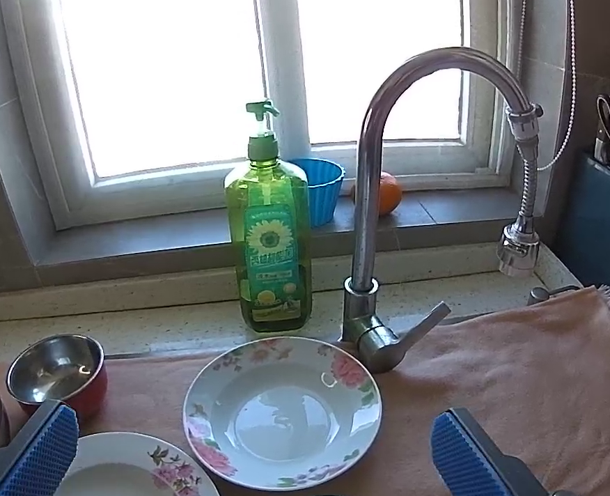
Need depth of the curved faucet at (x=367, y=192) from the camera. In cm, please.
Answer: 38.9 centimeters.
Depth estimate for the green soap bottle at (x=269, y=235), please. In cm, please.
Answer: 46.4 centimeters.
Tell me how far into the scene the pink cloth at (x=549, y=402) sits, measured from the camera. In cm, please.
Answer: 38.0 centimeters.
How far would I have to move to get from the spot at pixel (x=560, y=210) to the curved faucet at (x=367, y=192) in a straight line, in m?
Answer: 0.428 meters.
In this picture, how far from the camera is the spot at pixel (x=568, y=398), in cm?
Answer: 38.0 centimeters.
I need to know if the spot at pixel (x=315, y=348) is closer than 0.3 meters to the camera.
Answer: No.
